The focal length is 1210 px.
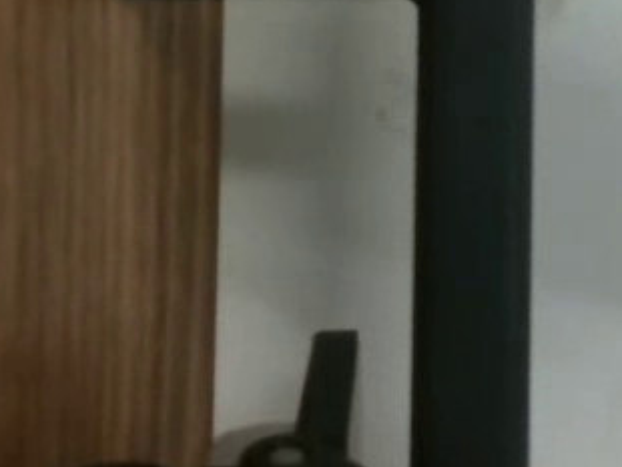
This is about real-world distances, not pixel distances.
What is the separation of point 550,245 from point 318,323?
1.79 inches

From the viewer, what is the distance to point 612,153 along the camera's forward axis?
214 millimetres

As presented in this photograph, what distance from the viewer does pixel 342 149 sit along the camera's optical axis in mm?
225

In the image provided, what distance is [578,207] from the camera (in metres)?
0.215

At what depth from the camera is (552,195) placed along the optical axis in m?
0.216

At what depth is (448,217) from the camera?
12.7 cm

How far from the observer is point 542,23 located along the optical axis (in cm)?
21.5

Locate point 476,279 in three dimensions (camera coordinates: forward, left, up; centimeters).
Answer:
(12.6, -1.7, -0.5)

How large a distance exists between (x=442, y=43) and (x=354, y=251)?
10.3 cm

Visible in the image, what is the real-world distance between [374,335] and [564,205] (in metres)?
0.042

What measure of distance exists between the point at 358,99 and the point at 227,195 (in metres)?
0.031

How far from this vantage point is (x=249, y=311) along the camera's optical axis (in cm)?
23.0

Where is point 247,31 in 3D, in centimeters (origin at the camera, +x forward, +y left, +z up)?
(22.8, 1.2, 3.8)

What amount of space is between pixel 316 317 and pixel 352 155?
0.031 metres

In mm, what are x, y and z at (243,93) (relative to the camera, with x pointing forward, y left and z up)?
(229, 13, 26)

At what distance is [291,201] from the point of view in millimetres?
228

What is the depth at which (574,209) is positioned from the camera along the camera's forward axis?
215mm
